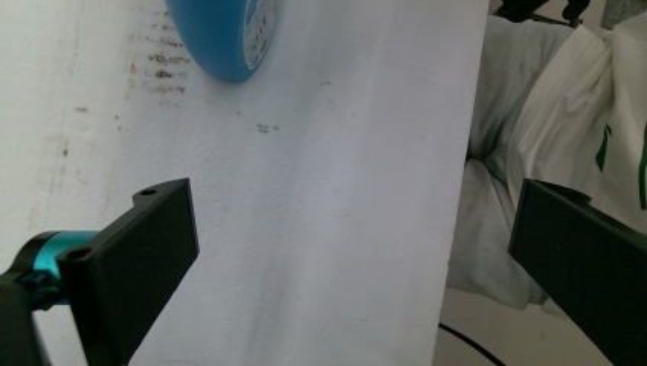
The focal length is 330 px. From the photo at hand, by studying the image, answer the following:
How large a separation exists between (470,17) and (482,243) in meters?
0.243

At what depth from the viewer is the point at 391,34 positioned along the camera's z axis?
26.1 cm

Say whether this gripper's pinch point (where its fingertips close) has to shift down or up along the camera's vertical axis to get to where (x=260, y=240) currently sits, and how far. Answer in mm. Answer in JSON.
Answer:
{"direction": "down", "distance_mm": 35}

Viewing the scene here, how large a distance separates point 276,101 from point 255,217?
0.088 meters

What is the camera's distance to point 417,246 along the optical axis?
0.262 metres

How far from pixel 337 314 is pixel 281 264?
0.059 metres

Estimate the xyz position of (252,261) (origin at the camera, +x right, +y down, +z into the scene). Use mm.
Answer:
(-53, 58, 245)

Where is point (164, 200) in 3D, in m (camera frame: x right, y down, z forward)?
(-0.038, 0.004, 0.078)

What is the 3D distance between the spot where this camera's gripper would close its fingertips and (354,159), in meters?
0.146

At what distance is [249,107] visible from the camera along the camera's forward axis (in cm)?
24.6

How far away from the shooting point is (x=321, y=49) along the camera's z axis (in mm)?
253

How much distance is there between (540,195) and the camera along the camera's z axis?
0.088m

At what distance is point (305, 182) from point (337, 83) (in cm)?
8.0

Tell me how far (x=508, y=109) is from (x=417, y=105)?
8.47 inches

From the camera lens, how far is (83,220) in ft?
0.753

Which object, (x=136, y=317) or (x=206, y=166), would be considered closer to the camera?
(x=136, y=317)

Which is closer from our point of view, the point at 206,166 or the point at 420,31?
the point at 206,166

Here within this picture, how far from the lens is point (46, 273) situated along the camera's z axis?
63 mm

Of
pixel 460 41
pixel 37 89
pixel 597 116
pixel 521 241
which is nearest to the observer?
pixel 521 241

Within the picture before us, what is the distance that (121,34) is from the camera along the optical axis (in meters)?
0.234

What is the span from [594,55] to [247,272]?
1.459 feet

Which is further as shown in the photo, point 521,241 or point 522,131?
point 522,131

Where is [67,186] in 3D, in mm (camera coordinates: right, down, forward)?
(-178, 3, 228)

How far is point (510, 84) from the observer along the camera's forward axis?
400 millimetres

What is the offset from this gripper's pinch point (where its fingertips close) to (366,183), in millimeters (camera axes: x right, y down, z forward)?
(24, -7, 144)

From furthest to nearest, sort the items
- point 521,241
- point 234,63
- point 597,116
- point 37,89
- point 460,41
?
1. point 597,116
2. point 460,41
3. point 37,89
4. point 234,63
5. point 521,241

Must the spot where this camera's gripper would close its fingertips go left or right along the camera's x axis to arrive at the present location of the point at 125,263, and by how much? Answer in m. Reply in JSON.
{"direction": "left", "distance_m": 0.047}
